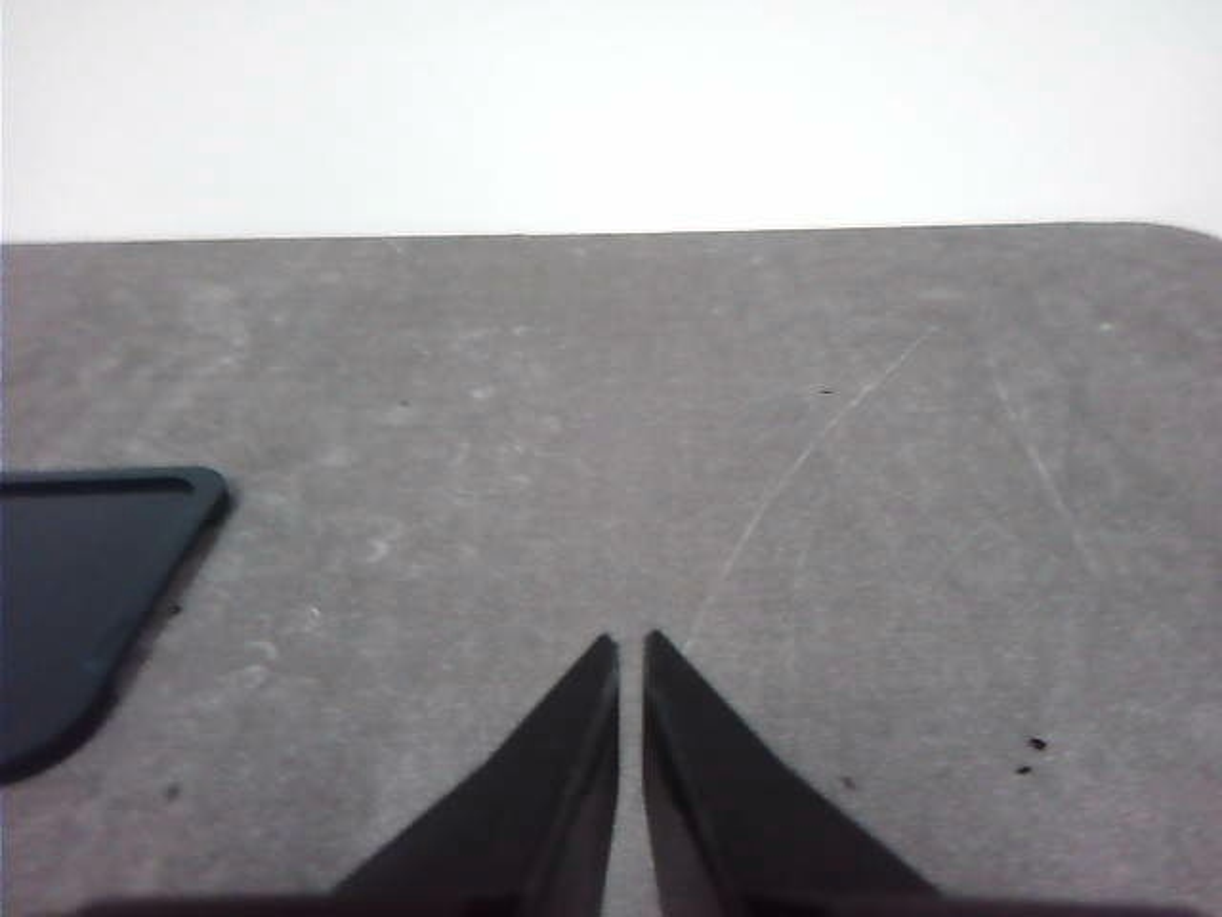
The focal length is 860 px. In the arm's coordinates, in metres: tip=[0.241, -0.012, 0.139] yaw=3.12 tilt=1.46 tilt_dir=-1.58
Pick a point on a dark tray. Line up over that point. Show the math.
Dark tray: pixel (77, 595)
Where the gripper would land: below the picture
Error right in the picture ≈ -0.210 m
Error up in the picture ≈ 0.163 m
Picture right, in the arm's axes = (cos(yaw), sin(yaw)) = (cos(3.12), sin(3.12)) = (-1.000, 0.022)
Picture up, in the arm's axes = (-sin(yaw), cos(yaw)) = (-0.022, -1.000)
Move = error right * picture right + error up * picture up = -0.210 * (-1.000, 0.022) + 0.163 * (-0.022, -1.000) = (0.206, -0.168) m
Target = tip + move = (0.241, -0.012) + (0.206, -0.168) = (0.447, -0.180) m
Distance to move = sqrt(0.206^2 + (-0.168)^2) = 0.266 m
Lined up before the move (within 0.02 m)? 0.266 >= 0.02, so no
